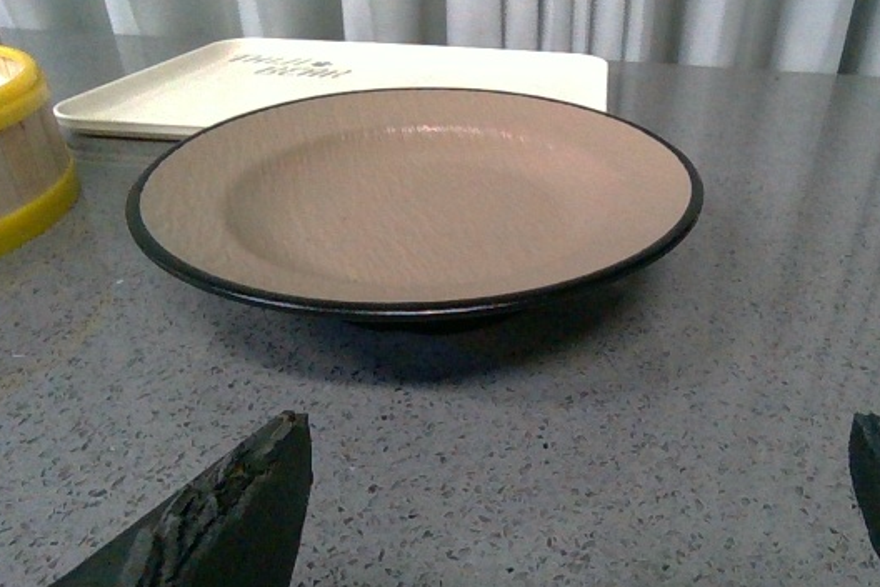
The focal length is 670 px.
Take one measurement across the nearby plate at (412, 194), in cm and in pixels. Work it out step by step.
True size ~ 20.4 cm
Opposite edges: (127, 208), (700, 208)
Size in pixels = 700 - 127 = 573 px
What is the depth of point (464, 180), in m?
0.323
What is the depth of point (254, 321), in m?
0.259
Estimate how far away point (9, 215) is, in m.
0.298
